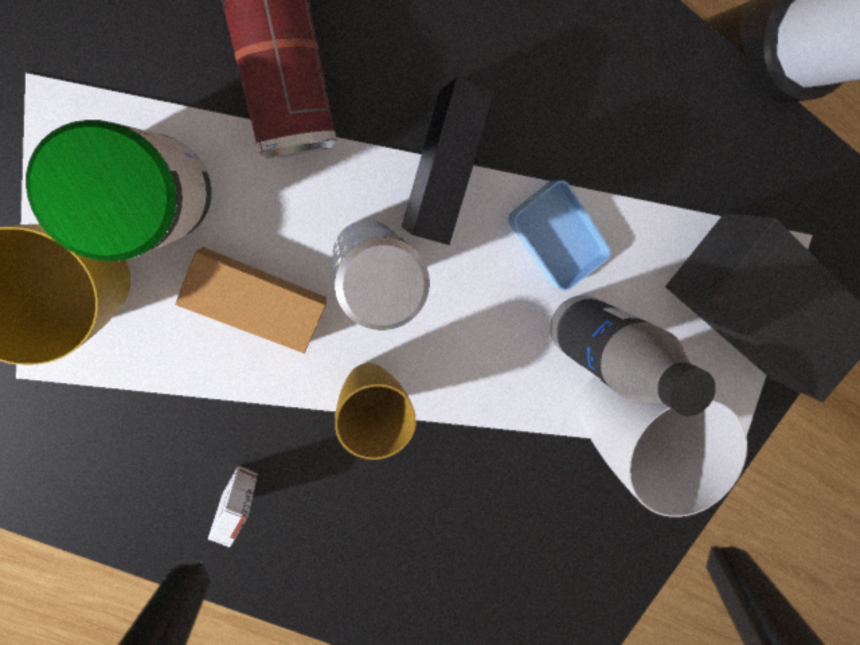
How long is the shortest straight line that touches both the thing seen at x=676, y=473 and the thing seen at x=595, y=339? Roughly 0.011 m.
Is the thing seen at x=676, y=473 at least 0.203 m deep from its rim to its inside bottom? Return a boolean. False
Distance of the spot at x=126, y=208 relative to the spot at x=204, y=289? Roughly 0.103 m.
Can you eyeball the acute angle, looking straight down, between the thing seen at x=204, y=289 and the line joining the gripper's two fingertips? Roughly 28°.
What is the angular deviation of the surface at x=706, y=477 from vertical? Roughly 2°.
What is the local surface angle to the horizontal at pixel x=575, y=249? Roughly 0°.
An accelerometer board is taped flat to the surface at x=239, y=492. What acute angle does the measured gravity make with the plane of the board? Roughly 1°.
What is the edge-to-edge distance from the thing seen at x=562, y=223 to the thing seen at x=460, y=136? Roughly 0.054 m.
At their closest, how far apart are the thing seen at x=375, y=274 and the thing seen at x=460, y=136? Roughly 0.007 m.
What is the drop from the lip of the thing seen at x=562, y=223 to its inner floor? Roughly 0.015 m.
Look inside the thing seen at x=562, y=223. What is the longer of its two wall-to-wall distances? Roughly 0.074 m.
